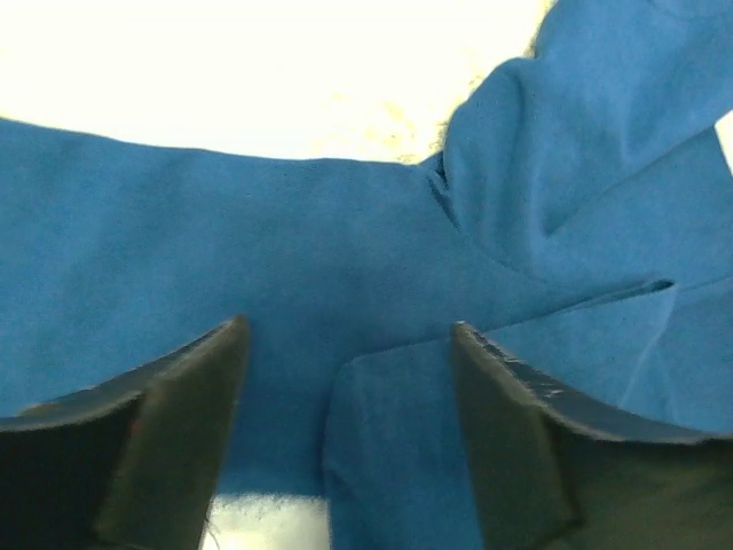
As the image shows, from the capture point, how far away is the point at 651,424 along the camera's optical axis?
6.9cm

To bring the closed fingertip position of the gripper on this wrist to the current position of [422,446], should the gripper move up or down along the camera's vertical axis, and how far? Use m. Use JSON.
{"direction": "down", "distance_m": 0.049}

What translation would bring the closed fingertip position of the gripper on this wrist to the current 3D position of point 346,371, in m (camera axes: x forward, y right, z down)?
(0.020, -0.001, 0.018)

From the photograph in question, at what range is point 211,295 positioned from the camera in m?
0.16

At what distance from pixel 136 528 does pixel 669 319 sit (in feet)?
0.75

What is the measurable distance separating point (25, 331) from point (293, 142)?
10.9 cm

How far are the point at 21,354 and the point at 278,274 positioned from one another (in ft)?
0.28

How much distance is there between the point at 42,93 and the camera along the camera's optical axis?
0.14 metres

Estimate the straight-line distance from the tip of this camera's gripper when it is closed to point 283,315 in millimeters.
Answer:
27

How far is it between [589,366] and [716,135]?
0.14 m

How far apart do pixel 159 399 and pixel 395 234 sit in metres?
0.11

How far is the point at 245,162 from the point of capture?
16.0 cm

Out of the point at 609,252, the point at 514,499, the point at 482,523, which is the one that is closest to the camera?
the point at 514,499

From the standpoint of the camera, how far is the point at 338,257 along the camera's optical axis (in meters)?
0.17

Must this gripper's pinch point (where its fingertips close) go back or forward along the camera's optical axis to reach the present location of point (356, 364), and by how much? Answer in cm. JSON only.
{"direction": "forward", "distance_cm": 2.1}

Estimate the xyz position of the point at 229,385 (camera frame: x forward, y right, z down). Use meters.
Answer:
(0.134, -0.040, 0.032)

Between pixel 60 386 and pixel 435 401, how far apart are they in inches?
5.20

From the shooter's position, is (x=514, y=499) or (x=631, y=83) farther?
(x=631, y=83)

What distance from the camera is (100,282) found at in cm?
14.7

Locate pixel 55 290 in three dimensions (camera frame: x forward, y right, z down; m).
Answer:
(0.143, -0.100, 0.004)

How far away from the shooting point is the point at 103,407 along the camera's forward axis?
7.6 cm

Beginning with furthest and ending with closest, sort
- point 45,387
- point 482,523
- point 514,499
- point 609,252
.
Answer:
point 609,252
point 45,387
point 482,523
point 514,499

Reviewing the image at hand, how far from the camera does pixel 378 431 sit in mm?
172

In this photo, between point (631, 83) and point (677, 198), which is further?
point (677, 198)

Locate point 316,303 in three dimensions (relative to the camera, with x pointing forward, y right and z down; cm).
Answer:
(16.6, -1.8, 0.9)

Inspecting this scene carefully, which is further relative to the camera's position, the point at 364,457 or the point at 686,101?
the point at 686,101

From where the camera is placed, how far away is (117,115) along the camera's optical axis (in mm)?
151
